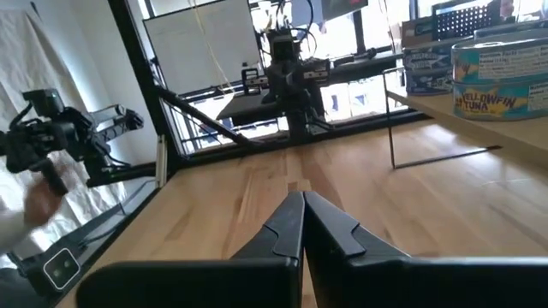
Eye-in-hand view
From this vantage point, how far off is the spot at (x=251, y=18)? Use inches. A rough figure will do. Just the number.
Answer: 119
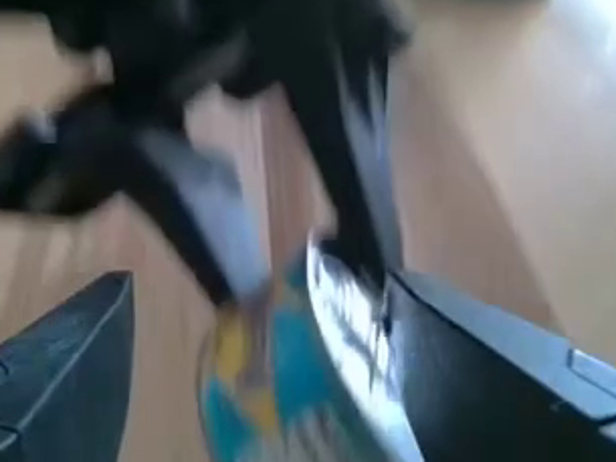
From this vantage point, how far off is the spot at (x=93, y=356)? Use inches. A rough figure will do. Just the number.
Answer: 3
